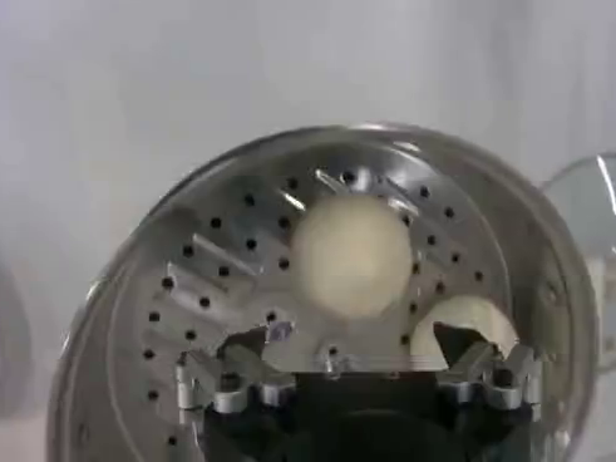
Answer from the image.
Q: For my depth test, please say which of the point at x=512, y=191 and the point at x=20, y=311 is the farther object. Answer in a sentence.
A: The more distant is the point at x=20, y=311.
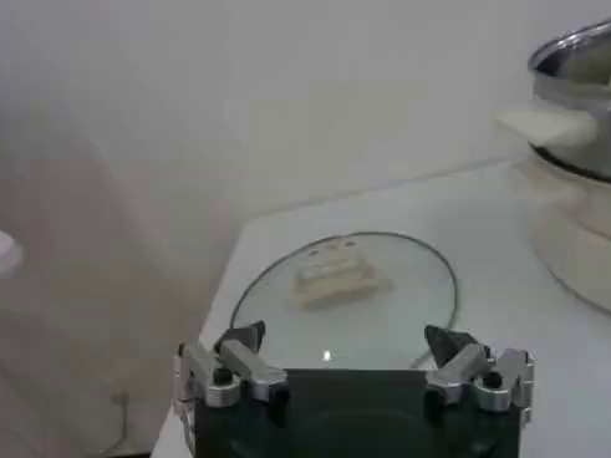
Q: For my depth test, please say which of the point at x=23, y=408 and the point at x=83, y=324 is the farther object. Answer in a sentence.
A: The more distant is the point at x=23, y=408.
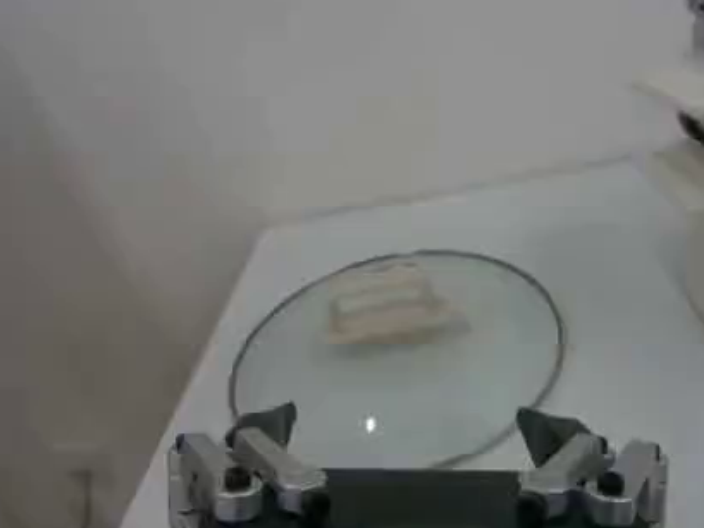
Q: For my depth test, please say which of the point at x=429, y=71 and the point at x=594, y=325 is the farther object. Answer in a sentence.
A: The more distant is the point at x=429, y=71.
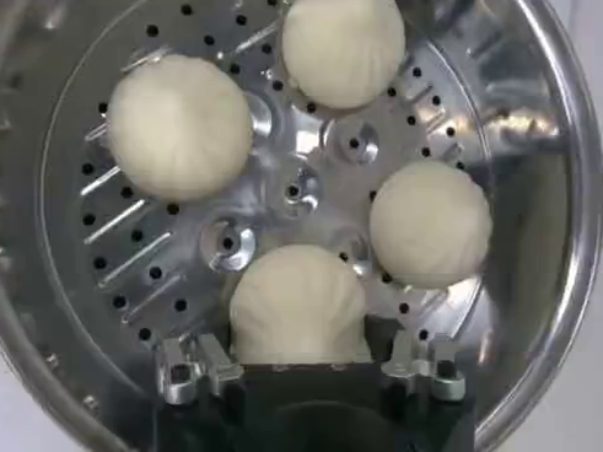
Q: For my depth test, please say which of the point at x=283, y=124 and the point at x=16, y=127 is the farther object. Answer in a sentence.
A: The more distant is the point at x=283, y=124.
